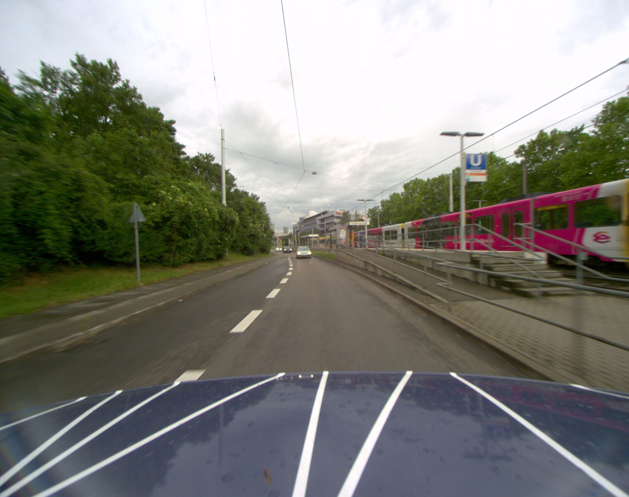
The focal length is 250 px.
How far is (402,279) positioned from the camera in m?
8.62

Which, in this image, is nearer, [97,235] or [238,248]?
[97,235]

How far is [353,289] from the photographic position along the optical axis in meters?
9.08

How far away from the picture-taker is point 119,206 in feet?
40.4

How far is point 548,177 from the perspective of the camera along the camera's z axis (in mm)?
29838

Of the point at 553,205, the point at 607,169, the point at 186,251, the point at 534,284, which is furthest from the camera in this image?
the point at 607,169

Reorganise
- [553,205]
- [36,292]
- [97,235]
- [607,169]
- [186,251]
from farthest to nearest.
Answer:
[607,169], [186,251], [553,205], [97,235], [36,292]

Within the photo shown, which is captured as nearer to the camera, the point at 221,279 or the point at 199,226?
the point at 221,279

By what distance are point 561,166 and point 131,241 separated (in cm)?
4160

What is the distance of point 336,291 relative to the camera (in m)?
8.93

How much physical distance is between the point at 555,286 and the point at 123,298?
488 inches

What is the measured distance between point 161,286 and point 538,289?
1228cm

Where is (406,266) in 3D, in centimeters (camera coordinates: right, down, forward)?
(434, 82, 1137)

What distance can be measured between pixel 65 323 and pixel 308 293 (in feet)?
19.8

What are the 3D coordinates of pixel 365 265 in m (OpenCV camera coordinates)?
(2.69, 0.87, 12.67)

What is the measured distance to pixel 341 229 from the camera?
74.0 feet

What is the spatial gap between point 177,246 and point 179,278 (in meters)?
2.22

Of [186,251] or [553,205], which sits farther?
[186,251]

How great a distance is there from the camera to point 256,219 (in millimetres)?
29236

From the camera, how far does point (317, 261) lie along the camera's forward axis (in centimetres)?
2454

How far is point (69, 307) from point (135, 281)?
296 cm

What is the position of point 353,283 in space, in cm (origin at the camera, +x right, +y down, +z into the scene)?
(164, 147, 1025)

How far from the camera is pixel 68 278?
939cm
